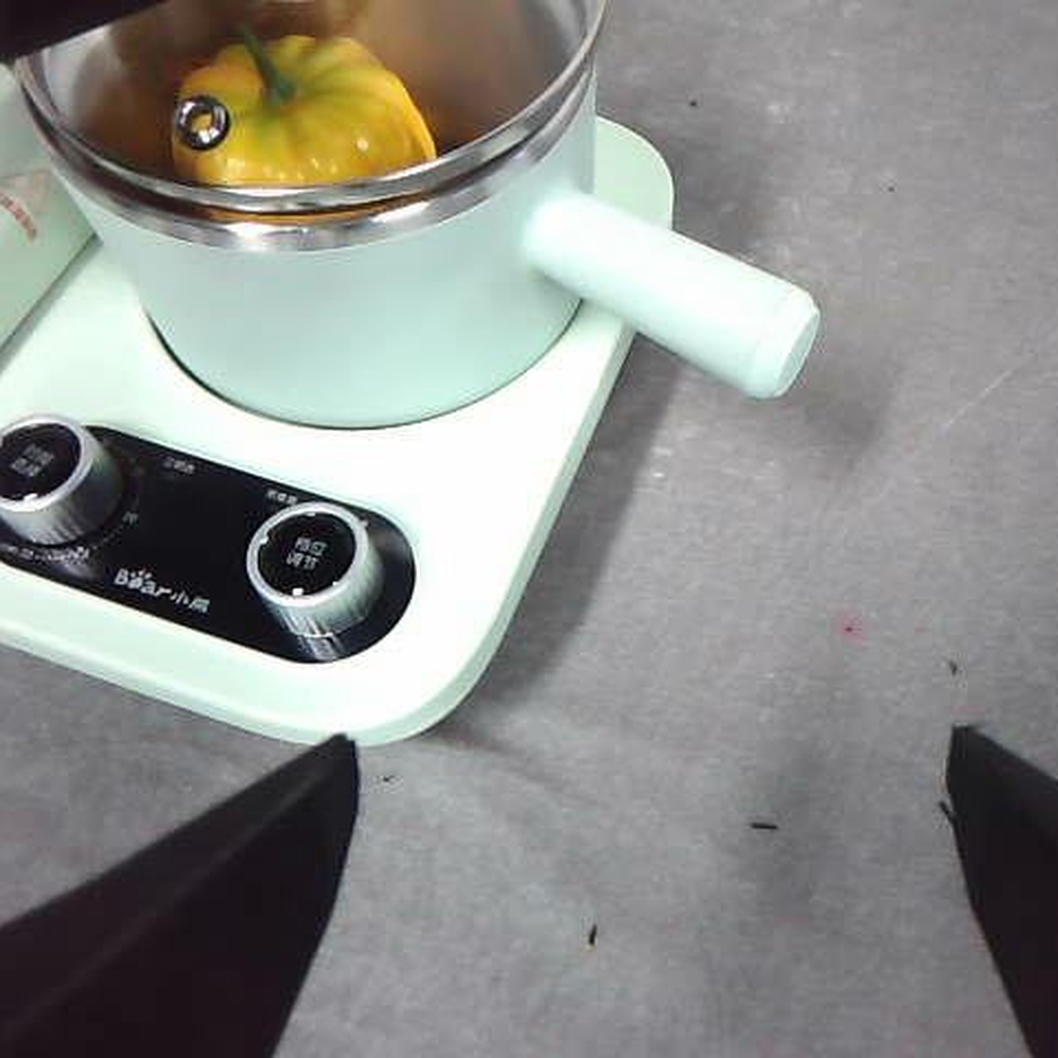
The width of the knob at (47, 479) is 3.7 cm.
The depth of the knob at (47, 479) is 28.1 cm.
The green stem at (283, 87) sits 31.4 cm from the camera.
